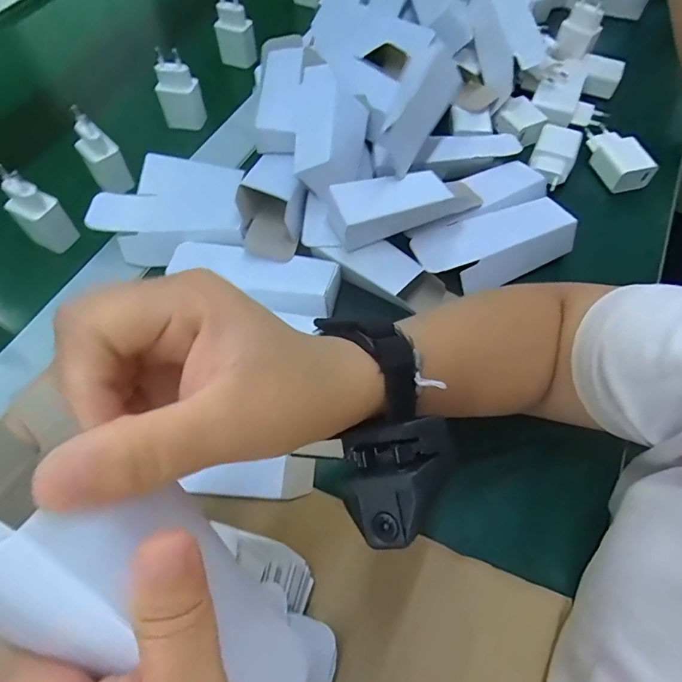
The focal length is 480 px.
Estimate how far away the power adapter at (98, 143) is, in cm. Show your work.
Endpoints: (72, 105), (125, 193)
Physical size ≈ 9.9 cm
Size in pixels = √((125 - 72)² + (193 - 105)²) = 103 px
Distance from the camera = focal length × physical size / size in pixels = 480 × 9.9 / 103 = 46.1 cm
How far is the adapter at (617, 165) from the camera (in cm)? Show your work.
Endpoints: (589, 165), (658, 165)
Physical size ≈ 6.8 cm
Size in pixels = 658 - 589 = 69 px
Distance from the camera = focal length × physical size / size in pixels = 480 × 6.8 / 69 = 47.3 cm
